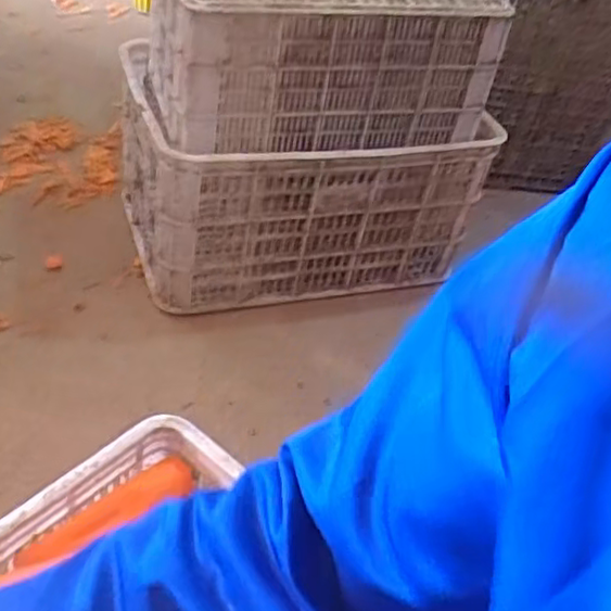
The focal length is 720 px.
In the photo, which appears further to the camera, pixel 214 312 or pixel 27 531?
pixel 214 312

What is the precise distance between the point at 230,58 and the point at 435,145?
0.375 metres

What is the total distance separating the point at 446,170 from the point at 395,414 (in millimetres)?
956

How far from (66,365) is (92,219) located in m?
0.422

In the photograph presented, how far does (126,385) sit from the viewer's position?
1139 mm

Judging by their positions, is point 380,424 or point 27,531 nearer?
point 380,424

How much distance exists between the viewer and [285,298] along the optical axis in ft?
4.312

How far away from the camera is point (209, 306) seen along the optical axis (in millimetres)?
1257

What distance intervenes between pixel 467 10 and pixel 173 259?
1.936ft

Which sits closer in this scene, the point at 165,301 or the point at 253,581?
the point at 253,581

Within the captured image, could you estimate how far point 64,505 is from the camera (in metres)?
0.685

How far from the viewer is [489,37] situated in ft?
3.545

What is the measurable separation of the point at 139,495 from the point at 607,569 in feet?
1.944

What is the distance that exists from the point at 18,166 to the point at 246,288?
2.088 ft

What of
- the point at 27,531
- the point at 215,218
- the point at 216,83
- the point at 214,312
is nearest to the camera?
the point at 27,531

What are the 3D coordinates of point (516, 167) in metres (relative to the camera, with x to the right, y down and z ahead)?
(0.489, -0.322, 1.694)

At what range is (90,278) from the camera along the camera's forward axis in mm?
1312

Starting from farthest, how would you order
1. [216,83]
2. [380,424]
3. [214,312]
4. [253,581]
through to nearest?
[214,312]
[216,83]
[253,581]
[380,424]

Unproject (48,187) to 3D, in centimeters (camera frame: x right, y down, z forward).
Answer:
(-53.1, -24.4, 146.0)

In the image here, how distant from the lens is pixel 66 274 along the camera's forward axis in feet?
4.252

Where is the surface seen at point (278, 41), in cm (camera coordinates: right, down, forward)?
(-3.7, -36.3, 97.8)

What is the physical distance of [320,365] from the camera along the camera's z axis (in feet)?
4.140

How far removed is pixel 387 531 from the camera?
12.75 inches
